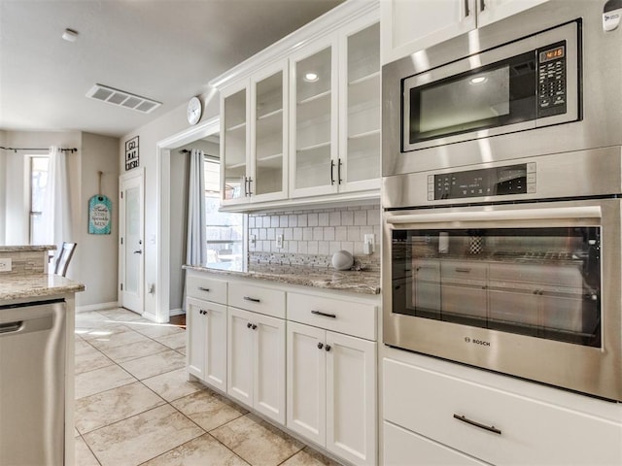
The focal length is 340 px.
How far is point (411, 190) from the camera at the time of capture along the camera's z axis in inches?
54.2

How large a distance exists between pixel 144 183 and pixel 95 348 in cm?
229

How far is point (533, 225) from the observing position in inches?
43.5

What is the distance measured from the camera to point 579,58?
3.37ft

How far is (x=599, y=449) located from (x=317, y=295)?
1152 millimetres

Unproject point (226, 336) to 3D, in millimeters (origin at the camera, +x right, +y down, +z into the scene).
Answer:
(-556, 685, 2246)

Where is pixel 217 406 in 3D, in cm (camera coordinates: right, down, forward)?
(-64, 118, 232)

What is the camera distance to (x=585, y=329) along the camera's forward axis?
1.02 m

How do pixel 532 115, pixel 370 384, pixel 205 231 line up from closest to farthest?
pixel 532 115 < pixel 370 384 < pixel 205 231

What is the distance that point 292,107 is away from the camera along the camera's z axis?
2234 mm

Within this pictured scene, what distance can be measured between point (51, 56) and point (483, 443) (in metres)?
4.04

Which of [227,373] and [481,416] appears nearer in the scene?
[481,416]

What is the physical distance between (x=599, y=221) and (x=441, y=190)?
0.48 metres

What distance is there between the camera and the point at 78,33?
8.53ft

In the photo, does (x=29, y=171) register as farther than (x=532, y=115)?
Yes

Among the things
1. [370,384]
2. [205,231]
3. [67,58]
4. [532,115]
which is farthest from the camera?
[205,231]

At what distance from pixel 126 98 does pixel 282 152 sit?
8.50 ft

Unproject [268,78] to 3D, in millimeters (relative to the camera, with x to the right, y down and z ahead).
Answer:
(-302, -1106, 2420)

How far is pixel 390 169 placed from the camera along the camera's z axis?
1.45m

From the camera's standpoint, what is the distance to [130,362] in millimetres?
3117

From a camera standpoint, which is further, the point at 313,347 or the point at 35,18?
the point at 35,18

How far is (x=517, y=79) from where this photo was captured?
1152 mm

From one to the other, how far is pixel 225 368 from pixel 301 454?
28.8 inches
